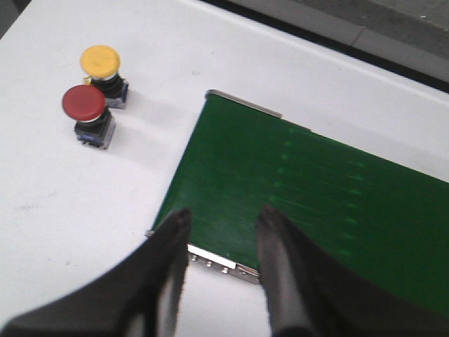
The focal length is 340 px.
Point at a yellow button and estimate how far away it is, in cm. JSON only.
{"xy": [100, 61], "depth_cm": 34.5}
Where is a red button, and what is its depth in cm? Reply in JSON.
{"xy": [83, 101], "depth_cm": 32.6}
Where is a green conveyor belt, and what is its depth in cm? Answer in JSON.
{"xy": [374, 212], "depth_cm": 33.1}
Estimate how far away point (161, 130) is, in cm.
40.8
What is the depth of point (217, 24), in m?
0.479
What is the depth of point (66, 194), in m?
0.365
